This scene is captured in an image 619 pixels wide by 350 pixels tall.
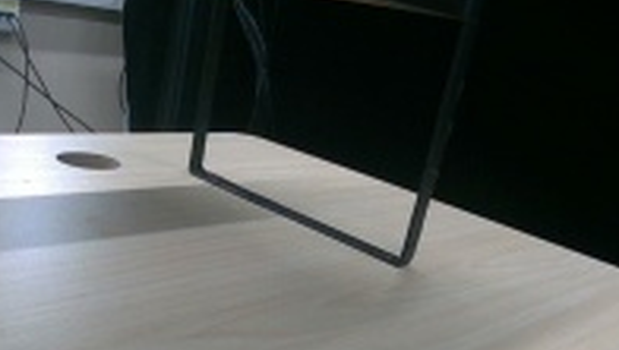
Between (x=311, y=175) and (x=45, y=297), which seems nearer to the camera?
(x=45, y=297)

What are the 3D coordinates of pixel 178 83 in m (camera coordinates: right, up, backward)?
(-0.319, 0.218, -1.666)

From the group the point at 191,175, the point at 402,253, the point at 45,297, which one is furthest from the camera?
the point at 191,175

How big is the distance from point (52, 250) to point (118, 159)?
8.47 inches

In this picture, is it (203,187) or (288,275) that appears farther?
(203,187)

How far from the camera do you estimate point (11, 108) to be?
1.743 metres

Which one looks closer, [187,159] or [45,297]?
[45,297]

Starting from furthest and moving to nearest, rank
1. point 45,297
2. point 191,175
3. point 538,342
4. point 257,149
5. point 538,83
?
1. point 538,83
2. point 257,149
3. point 191,175
4. point 538,342
5. point 45,297

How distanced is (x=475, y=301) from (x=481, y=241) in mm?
138

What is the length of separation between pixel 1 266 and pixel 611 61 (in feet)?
3.424

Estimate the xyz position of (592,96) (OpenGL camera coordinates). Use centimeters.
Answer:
(44.3, 12.1, -114.5)

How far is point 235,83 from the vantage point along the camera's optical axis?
1.631 m

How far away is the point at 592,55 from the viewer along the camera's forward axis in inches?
45.14

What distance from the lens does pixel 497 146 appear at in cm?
124.0

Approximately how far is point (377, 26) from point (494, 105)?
0.967 feet

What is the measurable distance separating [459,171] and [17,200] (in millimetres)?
990

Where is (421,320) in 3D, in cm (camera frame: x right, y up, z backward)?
(5.7, -7.5, -35.2)

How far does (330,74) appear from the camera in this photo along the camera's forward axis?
1471 millimetres

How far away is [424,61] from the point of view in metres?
1.328

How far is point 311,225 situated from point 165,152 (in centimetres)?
19.3

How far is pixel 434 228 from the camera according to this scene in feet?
1.784

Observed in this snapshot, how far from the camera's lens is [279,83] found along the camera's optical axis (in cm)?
156.2

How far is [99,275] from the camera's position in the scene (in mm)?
322
